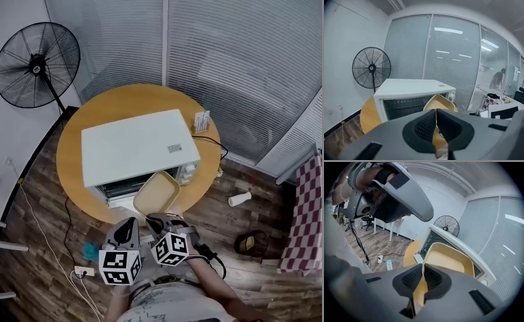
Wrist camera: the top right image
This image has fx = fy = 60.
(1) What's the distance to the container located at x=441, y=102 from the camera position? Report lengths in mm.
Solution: around 288mm
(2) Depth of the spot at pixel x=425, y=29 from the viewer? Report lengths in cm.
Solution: around 96.9cm
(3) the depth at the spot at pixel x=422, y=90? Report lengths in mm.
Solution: around 261mm
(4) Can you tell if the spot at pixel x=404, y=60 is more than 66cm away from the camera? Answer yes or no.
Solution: yes
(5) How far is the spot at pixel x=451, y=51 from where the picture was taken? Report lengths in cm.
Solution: around 92.5cm
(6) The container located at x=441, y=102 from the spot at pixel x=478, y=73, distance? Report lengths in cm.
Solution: around 114.7cm
